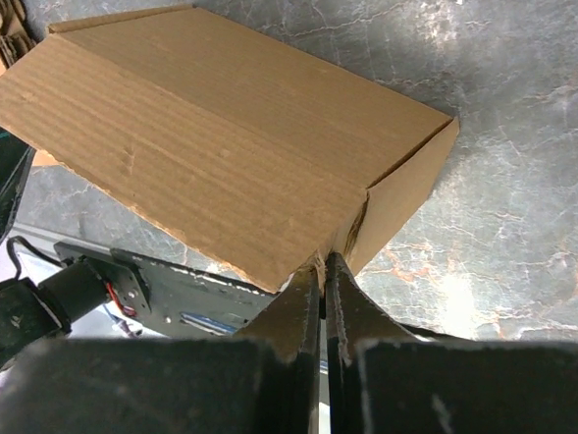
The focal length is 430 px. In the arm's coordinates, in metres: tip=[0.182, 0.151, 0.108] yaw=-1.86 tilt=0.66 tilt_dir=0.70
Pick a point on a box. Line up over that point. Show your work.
Box: pixel (265, 153)
Spot straight below the gripper: (361, 226)
Error right in the image ≈ -0.030 m
Error up in the image ≈ 0.031 m
Image right, in the arm's axes = (cos(yaw), sin(yaw)) = (cos(-1.86), sin(-1.86)) = (-0.285, -0.958)
Image up, in the arm's axes = (-sin(yaw), cos(yaw)) = (0.958, -0.285)
Move = error right * image right + error up * image up = -0.030 * (-0.285, -0.958) + 0.031 * (0.958, -0.285) = (0.038, 0.020) m
New position = tip + move = (0.182, 0.151) + (0.038, 0.020) = (0.220, 0.171) m
Length of the move = sqrt(0.038^2 + 0.020^2) = 0.043 m
Lined up before moving (within 0.02 m)? 0.043 >= 0.02, so no
